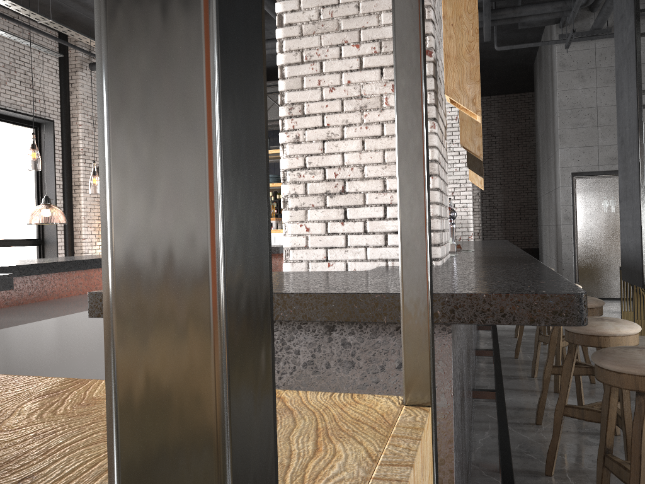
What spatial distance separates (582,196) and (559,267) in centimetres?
124

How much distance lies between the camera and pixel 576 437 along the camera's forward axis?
3.31 m

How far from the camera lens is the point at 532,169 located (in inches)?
619

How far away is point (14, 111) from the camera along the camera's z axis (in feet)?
29.6

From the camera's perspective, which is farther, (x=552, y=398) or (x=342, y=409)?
(x=552, y=398)

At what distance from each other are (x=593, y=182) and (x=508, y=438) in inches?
297

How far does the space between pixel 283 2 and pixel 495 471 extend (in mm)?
2673

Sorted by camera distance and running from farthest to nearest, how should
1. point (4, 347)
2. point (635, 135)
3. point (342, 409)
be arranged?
point (635, 135)
point (4, 347)
point (342, 409)

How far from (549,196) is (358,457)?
10998mm

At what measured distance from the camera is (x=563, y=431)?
340 cm

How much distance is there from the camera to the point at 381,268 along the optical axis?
261cm

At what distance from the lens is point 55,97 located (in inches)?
393

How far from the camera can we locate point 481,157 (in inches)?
129

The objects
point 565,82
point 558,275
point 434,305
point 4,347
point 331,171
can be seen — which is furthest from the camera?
point 565,82

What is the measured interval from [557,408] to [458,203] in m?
7.01

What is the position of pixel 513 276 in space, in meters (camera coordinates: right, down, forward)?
(0.69, 0.17, 2.02)

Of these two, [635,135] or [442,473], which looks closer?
[442,473]

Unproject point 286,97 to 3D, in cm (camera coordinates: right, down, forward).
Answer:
(-19, -69, 293)

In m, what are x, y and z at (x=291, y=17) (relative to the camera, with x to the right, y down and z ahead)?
(-0.16, -1.11, 2.92)

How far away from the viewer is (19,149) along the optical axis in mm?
9560

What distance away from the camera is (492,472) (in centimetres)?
287

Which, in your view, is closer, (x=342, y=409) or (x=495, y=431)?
(x=342, y=409)

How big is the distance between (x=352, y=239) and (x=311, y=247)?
225 millimetres
